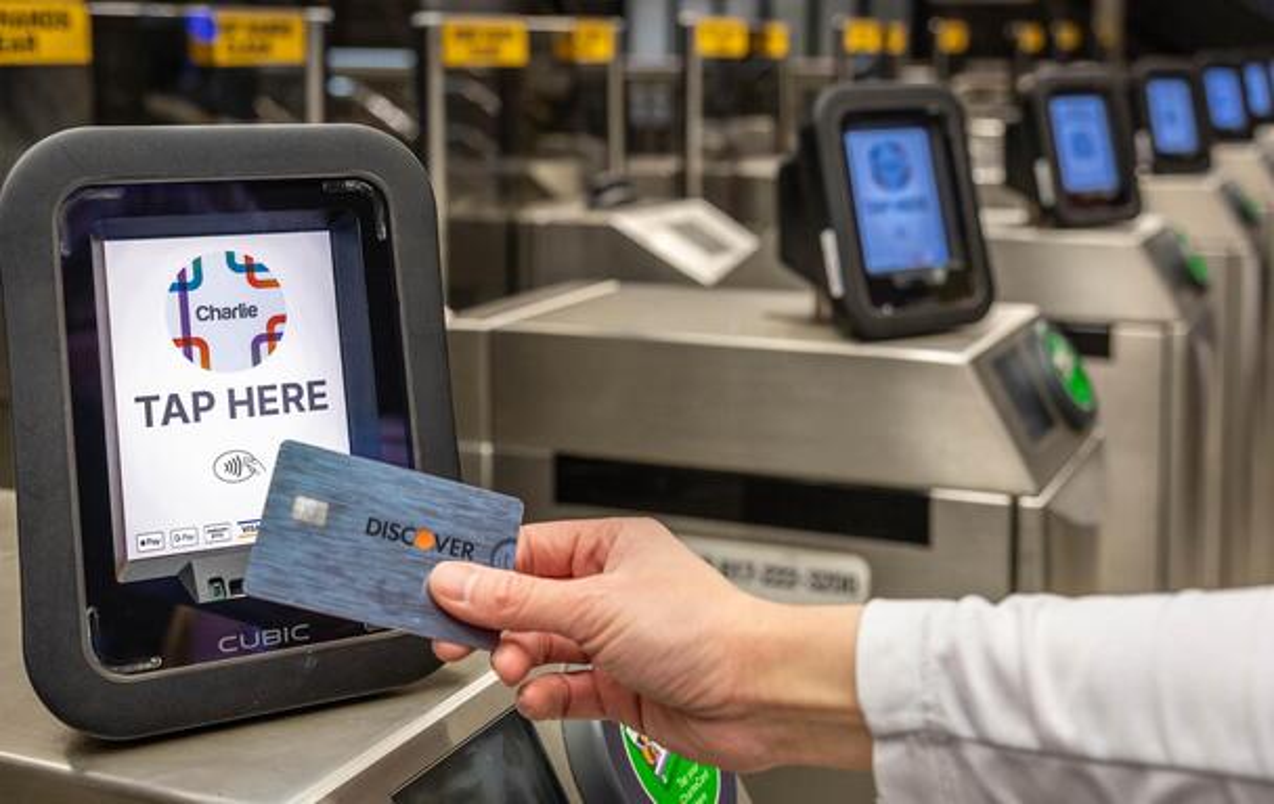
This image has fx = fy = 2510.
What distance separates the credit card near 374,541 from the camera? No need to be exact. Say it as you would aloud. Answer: eighty-four centimetres
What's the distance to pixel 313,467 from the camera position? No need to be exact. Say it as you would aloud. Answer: eighty-three centimetres
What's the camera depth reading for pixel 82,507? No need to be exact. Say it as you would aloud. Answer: eighty-five centimetres
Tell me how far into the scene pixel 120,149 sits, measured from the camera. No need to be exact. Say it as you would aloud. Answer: eighty-six centimetres
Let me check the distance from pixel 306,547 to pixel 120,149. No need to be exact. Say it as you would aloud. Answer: fifteen centimetres
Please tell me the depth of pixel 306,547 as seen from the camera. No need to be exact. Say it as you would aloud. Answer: eighty-three centimetres
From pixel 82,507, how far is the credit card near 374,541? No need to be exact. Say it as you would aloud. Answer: ten centimetres
